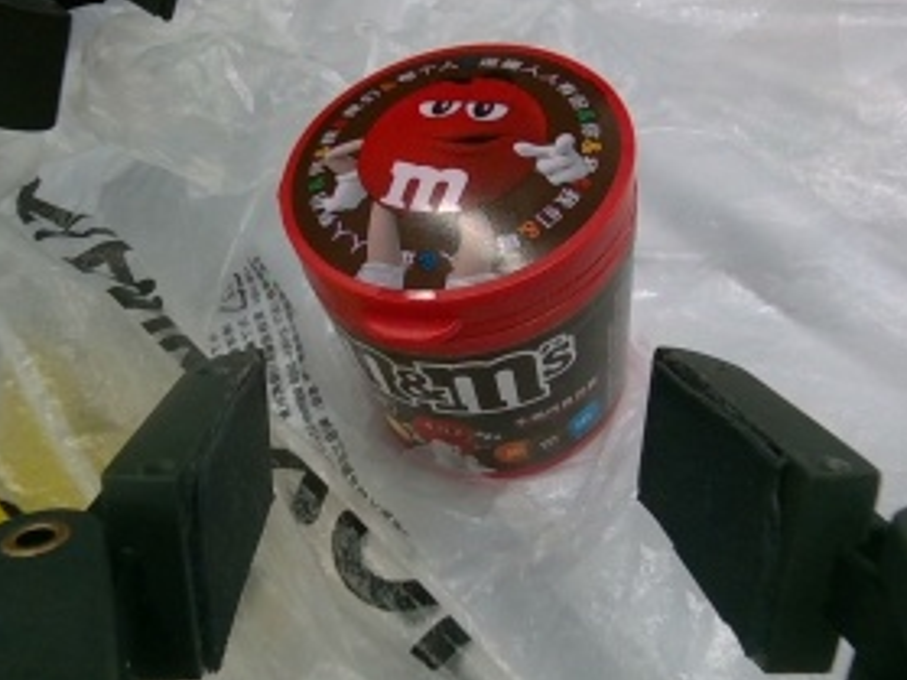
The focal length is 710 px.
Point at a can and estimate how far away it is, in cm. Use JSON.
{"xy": [460, 177], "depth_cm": 12.0}
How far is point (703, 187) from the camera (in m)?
0.208
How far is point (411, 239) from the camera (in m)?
0.117
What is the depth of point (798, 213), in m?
0.195
